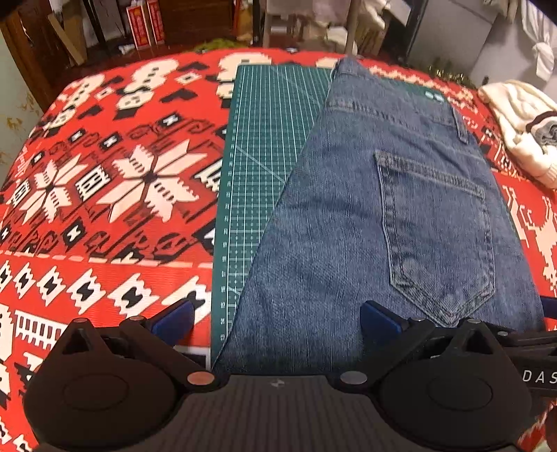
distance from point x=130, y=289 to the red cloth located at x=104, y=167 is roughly 12.7 cm
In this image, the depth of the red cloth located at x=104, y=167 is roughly 19.5 cm.
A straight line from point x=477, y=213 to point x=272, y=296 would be 17.8 cm long.
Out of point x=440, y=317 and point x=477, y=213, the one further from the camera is point x=477, y=213.
